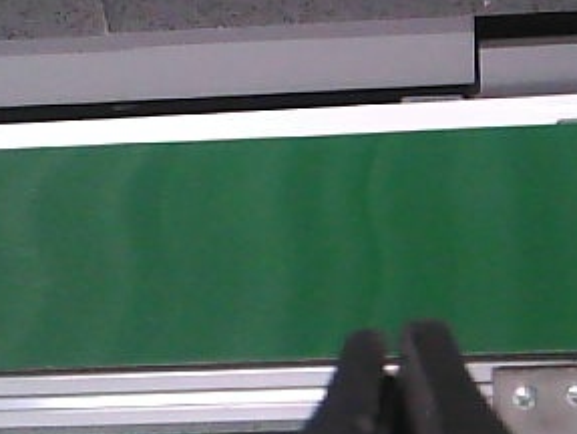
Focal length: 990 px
Input: Which object lies further away from the lens, pixel (35, 13) or pixel (549, 187)? Return JSON.
Output: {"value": "pixel (35, 13)"}
Input: What's the camera's distance to pixel (35, 280)? I need it in inches. Return JSON.
Output: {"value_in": 14.1}
Input: Please give distance of pixel (189, 250) from pixel (240, 125). I need it in inches. Return JSON.
Output: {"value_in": 10.2}
Input: Pixel (549, 187) and pixel (35, 280): distance? I need it in inches. Return JSON.
Output: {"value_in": 7.4}
